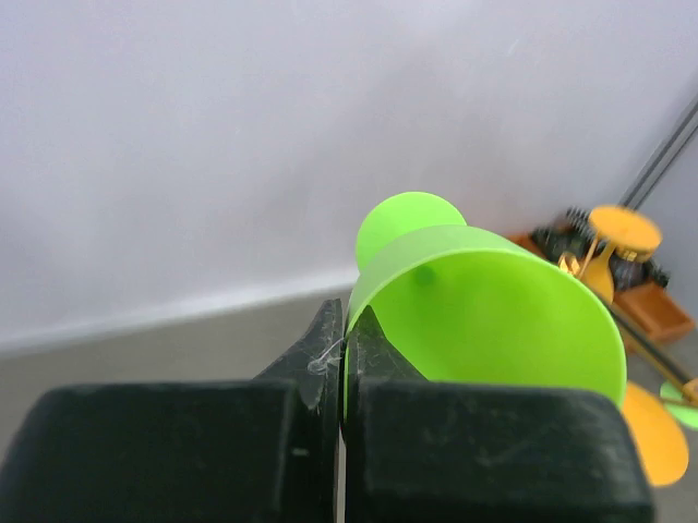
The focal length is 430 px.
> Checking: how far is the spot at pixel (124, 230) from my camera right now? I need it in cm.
53.7 centimetres.
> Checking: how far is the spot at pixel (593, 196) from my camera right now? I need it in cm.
83.0 centimetres.
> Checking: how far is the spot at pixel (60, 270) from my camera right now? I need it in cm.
54.6 centimetres.
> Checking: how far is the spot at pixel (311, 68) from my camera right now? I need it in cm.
47.2 centimetres.
